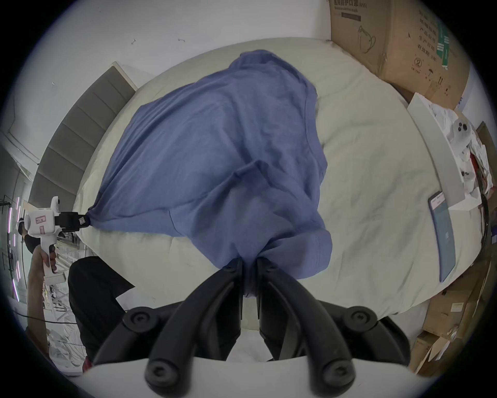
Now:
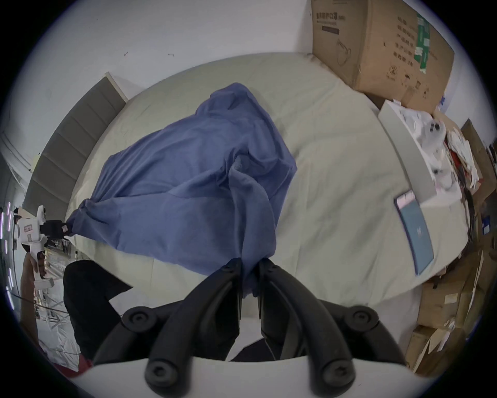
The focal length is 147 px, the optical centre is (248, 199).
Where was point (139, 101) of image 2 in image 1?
[149, 87]
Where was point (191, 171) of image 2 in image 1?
[212, 155]
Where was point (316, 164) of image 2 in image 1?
[357, 153]
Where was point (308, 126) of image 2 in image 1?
[343, 111]
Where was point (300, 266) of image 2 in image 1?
[342, 272]
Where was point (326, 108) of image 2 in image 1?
[357, 94]
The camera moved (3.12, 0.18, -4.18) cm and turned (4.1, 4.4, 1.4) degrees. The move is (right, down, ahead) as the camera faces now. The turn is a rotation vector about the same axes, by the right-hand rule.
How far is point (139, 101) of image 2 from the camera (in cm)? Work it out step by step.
In image 1: (149, 87)
Lens distortion: too large to triangulate
Depth ≈ 62.6 cm
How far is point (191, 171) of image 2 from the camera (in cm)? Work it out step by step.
In image 1: (212, 155)
Lens distortion: small
Corrected for the turn = (212, 155) rotated by (-4.1, -4.4, -1.4) degrees = (200, 166)
Parallax in x = 200 - 191 = 9 px, too small to triangulate
Depth ≈ 26.3 cm
